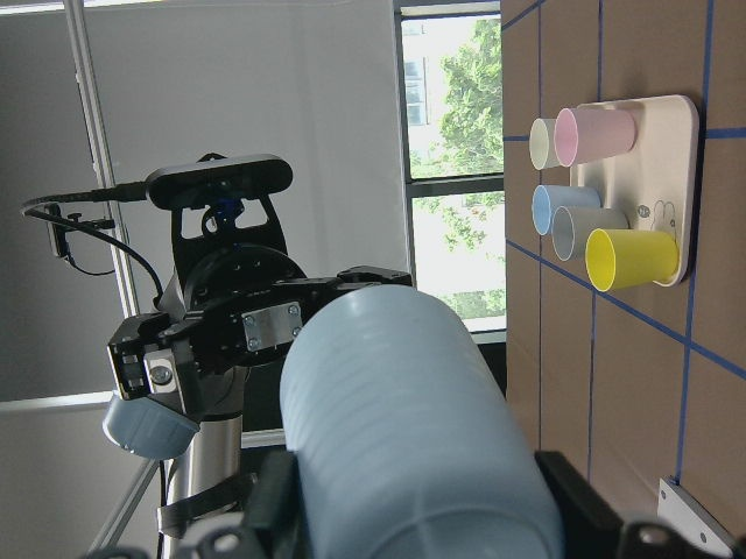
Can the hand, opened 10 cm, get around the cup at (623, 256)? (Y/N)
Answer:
Y
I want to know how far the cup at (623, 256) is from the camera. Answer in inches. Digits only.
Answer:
24.2
